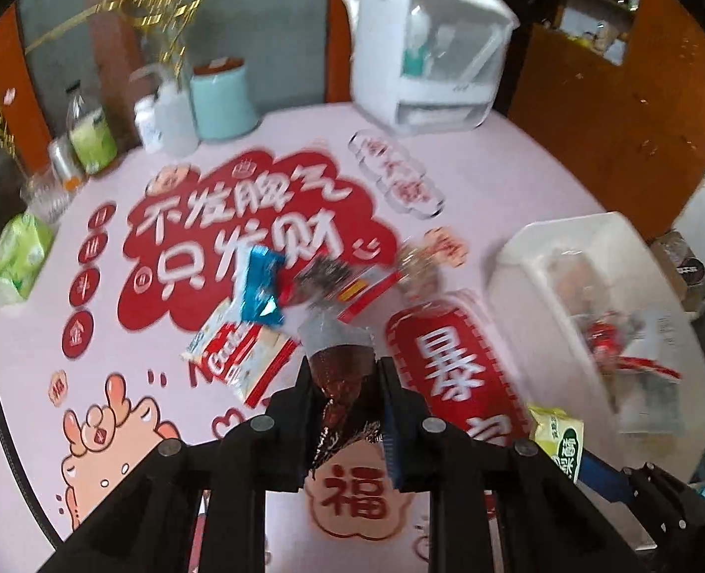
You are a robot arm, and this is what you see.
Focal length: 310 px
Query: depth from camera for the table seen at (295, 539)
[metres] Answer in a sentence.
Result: It's about 0.166 meters away.
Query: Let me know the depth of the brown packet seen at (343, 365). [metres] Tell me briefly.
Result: Roughly 0.107 meters from the viewpoint.
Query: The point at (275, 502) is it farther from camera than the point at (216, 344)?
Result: No.
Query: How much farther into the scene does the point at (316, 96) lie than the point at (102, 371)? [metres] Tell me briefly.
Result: By about 0.340 meters.
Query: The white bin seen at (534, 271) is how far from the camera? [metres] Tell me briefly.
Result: Roughly 0.212 meters.
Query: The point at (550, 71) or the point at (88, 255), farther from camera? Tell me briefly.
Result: The point at (550, 71).
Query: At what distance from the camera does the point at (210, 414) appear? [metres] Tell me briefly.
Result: 0.215 meters.
